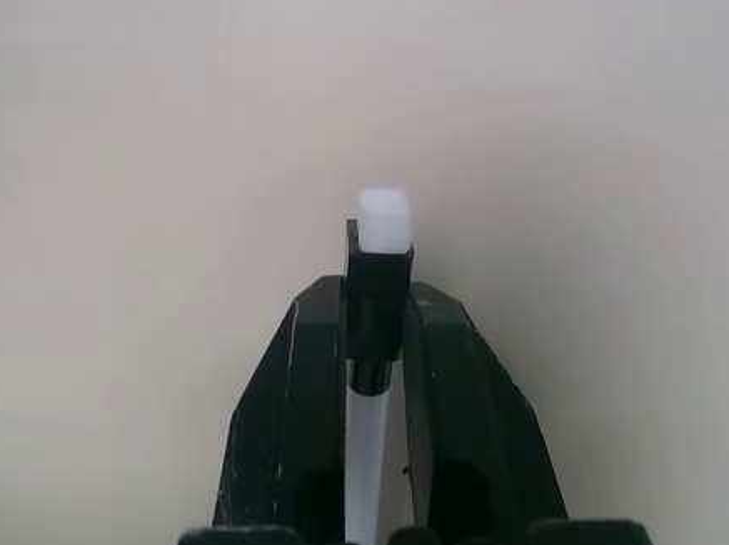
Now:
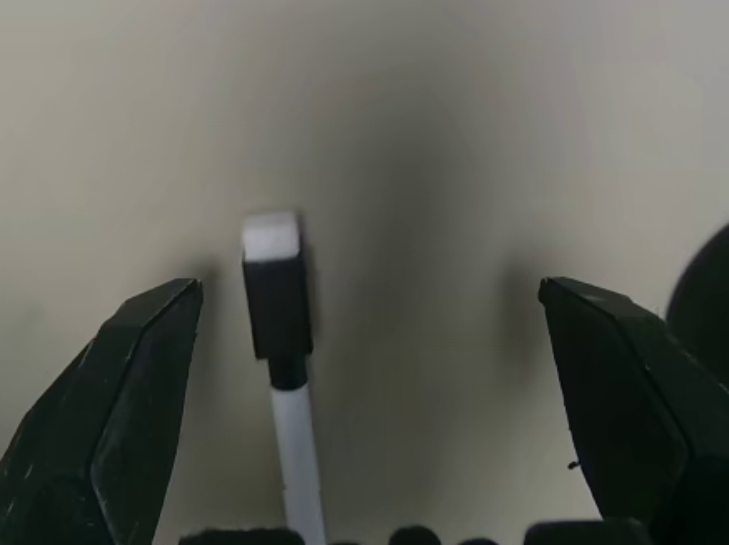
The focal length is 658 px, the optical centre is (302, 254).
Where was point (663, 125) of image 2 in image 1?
out of view
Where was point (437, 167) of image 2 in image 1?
[573, 317]
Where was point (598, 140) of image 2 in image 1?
[695, 272]
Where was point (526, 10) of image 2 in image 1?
[608, 194]
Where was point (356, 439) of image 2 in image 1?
out of view
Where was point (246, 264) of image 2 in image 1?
moved
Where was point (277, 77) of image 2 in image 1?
[441, 277]
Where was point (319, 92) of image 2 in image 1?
[472, 281]
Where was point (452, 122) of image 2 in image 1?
[576, 282]
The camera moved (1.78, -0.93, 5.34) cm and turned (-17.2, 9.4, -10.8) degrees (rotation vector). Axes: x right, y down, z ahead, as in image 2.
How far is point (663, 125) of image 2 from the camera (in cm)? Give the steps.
In image 1: out of view, so can't triangulate
Depth by eye ≈ 15.2 cm
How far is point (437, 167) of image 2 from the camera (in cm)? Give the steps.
In image 1: (573, 317)
Lens distortion: small
With the camera's turn undone = (573, 317) rotated by (17.2, -9.4, 10.8) degrees = (458, 158)
Shift in x = 458 − 437 = 21 px
Pixels from centre = 458 − 302 = 156 px
Depth = (focal length × move right − pixels from centre × move ahead) ÷ shift = (658 × 1.78 − 156 × 5.34) ÷ 21 = (1171.24 − 833.04) ÷ 21 = 338.2 ÷ 21 = 16.1 cm
